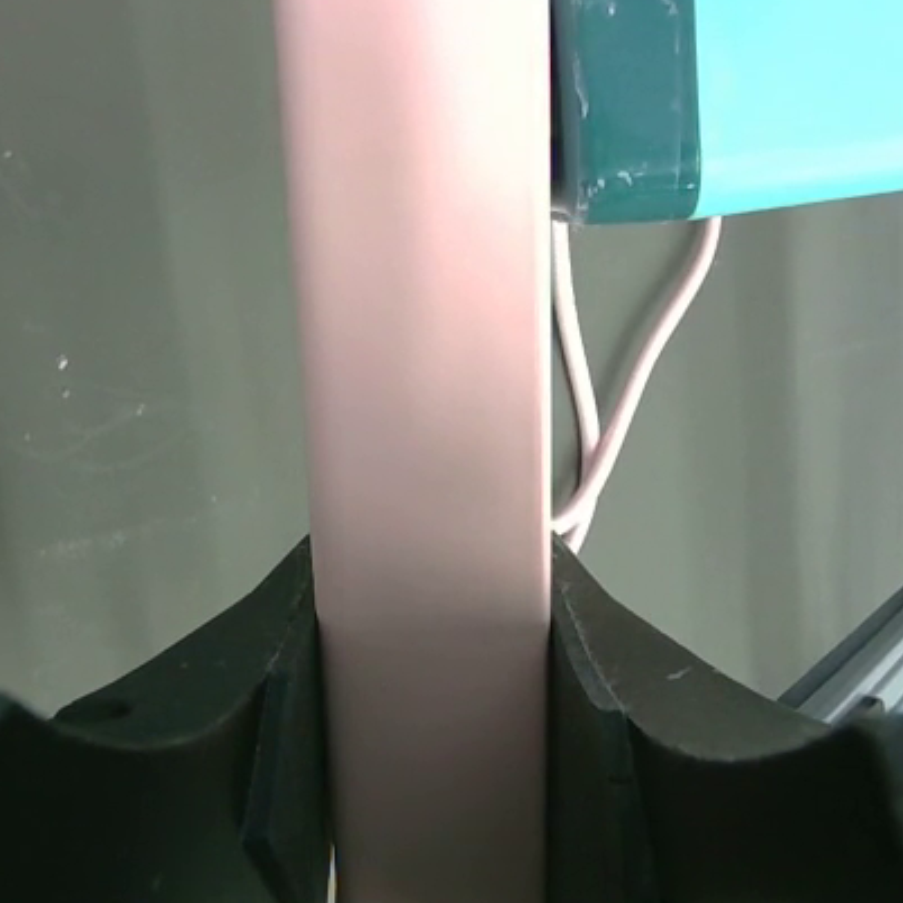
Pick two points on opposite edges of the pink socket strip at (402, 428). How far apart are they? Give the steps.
True span ~ 2.5 cm
Edge pixels: (309, 429), (547, 428)
Span in the image = sqrt((547 - 309)**2 + (429 - 428)**2) = 238 px
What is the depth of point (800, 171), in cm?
8.8
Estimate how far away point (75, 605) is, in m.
0.198
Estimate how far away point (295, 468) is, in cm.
24.0
